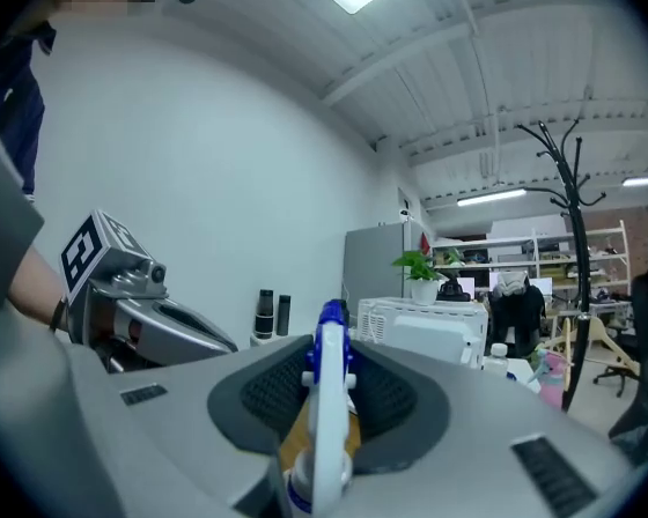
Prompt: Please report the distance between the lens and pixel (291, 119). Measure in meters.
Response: 1.072

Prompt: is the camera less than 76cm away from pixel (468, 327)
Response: yes

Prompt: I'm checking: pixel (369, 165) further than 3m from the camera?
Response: no

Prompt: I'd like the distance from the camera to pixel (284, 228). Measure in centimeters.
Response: 103.1

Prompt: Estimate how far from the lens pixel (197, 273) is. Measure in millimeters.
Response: 703

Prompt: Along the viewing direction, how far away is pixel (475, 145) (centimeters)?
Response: 146.6

